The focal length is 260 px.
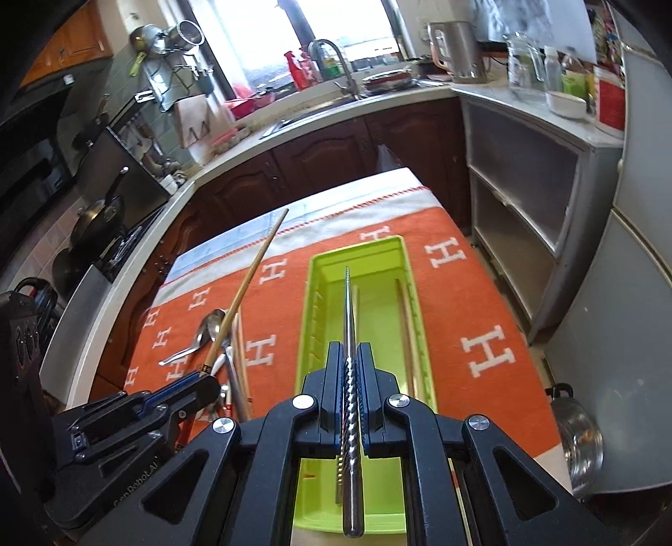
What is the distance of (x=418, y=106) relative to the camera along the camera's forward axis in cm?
75.1

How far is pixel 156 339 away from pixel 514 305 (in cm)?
112.2

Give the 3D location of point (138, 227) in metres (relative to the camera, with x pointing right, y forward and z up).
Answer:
(-0.791, 0.720, 0.228)

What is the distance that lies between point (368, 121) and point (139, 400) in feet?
3.207

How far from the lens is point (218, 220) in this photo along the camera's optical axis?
100.9 centimetres

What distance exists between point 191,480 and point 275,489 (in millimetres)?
28

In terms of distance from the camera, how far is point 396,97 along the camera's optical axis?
72.4 cm

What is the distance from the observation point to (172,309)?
45.5 centimetres

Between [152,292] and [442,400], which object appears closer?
[442,400]

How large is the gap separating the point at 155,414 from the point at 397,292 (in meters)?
0.272

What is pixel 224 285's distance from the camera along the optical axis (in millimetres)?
438

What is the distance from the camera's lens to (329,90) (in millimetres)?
1085

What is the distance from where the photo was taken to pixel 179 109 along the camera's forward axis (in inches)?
28.60

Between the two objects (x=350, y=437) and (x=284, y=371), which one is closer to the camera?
(x=350, y=437)

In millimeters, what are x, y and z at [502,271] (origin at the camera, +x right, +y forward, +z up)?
(602, 871, 61)

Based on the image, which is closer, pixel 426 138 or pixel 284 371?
pixel 284 371

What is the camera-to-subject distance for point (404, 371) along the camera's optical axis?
240 mm

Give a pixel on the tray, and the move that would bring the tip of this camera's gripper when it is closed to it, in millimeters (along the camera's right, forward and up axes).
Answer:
(313, 273), offset (-43, 183, 53)

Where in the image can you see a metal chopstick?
(348, 336)
